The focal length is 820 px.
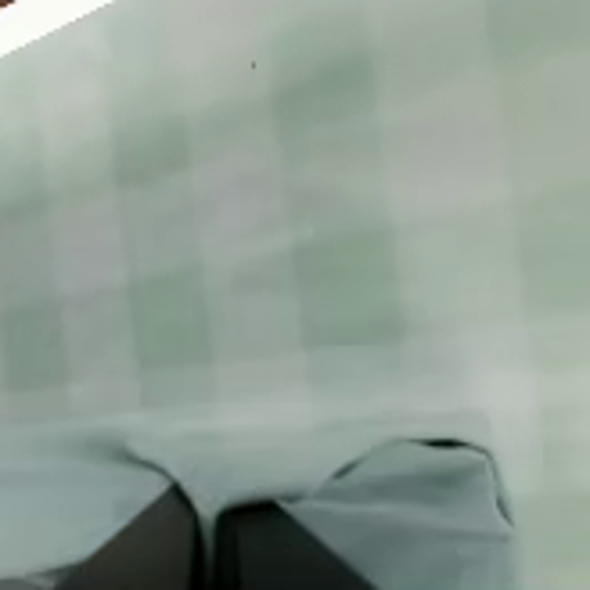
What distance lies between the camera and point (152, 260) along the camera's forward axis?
13.41 inches

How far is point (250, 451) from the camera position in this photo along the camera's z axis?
1.046 ft

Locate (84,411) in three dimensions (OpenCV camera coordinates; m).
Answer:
(-0.093, 0.052, 0.358)

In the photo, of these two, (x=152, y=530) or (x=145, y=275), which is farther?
(x=145, y=275)

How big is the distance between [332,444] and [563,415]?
0.080 m

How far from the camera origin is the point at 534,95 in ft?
0.892

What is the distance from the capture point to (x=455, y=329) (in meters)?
0.282

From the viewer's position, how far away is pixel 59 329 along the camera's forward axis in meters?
0.365

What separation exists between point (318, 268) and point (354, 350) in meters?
0.033

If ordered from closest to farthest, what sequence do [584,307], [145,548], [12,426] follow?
[145,548] < [584,307] < [12,426]

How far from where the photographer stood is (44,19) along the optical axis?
1.217 ft

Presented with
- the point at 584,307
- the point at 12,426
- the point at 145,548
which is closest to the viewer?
the point at 145,548

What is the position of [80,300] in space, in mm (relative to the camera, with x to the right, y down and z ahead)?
(-95, 2, 359)

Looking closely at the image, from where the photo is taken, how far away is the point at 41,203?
0.371 m

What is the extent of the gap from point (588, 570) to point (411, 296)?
0.332 ft

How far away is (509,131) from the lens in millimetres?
275

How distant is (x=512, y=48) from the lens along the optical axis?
27.5 centimetres

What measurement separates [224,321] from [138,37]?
126 mm

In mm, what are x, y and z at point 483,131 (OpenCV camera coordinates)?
(60, -53, 279)

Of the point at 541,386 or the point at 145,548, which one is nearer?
the point at 145,548

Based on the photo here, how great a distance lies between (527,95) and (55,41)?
0.687 feet

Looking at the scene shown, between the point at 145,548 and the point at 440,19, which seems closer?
the point at 145,548

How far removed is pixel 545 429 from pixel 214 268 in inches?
5.34
